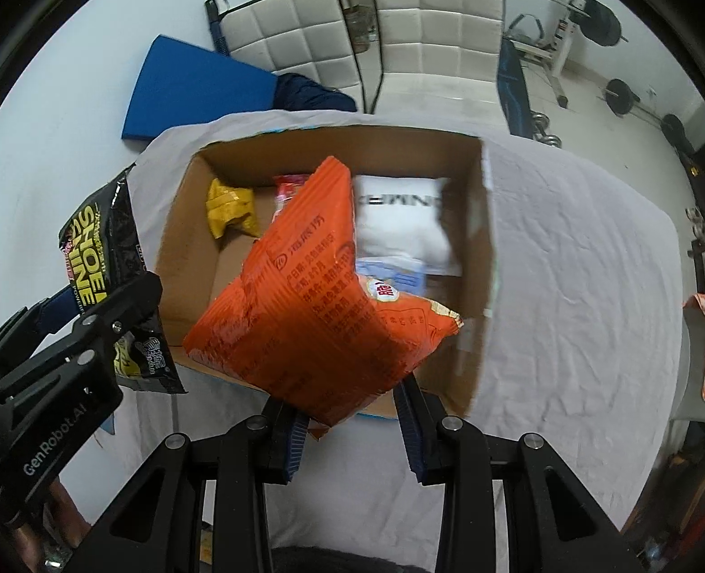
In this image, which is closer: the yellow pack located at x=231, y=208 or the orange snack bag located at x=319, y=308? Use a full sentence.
From the camera's viewpoint, the closer of the yellow pack located at x=231, y=208 and the orange snack bag located at x=319, y=308 is the orange snack bag.
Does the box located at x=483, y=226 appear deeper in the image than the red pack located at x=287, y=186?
nope
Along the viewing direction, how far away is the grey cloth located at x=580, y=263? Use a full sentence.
Seen from the camera, the grey cloth located at x=580, y=263 lies at a depth of 28.4 cm.
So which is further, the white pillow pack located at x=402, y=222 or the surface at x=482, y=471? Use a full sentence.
Between the surface at x=482, y=471 and the white pillow pack located at x=402, y=222, the one that lies farther from the camera is the white pillow pack located at x=402, y=222.
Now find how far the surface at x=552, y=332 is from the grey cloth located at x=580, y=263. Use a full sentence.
The direct distance between the grey cloth located at x=580, y=263 and the surface at x=552, y=332 works out to 11.0 cm.
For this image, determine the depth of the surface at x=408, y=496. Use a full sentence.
The z-distance from the camera to the surface at x=408, y=496 is 27.3 cm.
